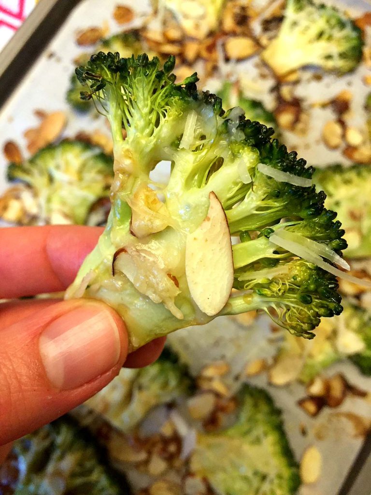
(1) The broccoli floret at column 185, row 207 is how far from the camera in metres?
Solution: about 0.105 meters
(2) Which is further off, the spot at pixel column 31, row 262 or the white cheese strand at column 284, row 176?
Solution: the spot at pixel column 31, row 262
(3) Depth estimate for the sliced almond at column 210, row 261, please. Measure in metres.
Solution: about 0.102 meters
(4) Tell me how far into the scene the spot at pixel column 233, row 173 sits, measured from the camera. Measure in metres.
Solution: about 0.103 meters
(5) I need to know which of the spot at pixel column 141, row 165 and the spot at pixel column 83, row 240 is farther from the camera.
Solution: the spot at pixel column 83, row 240
